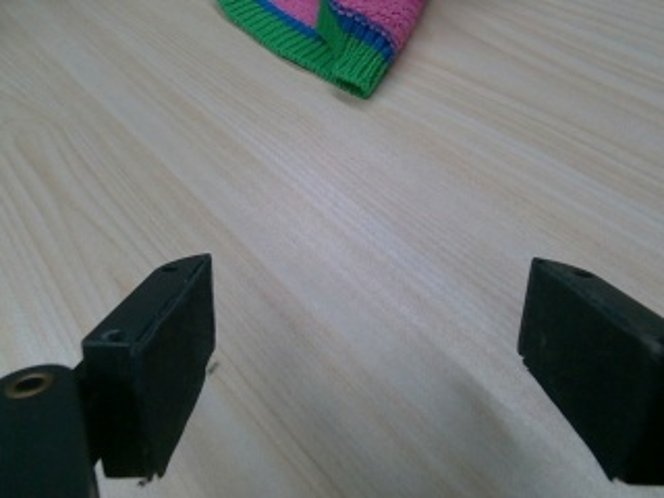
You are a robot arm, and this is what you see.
Find the distance between pixel <92, 277> and the camera.
A. 15.1 centimetres B. 37.9 centimetres C. 9.6 centimetres D. 23.9 centimetres
A.
Checking: how far is pixel <131, 227> from my camera right now?
A. 16.2 centimetres B. 5.0 centimetres C. 9.0 centimetres
A.
Pixel <303, 237> further away than pixel <256, 393>?
A. Yes B. No
A.
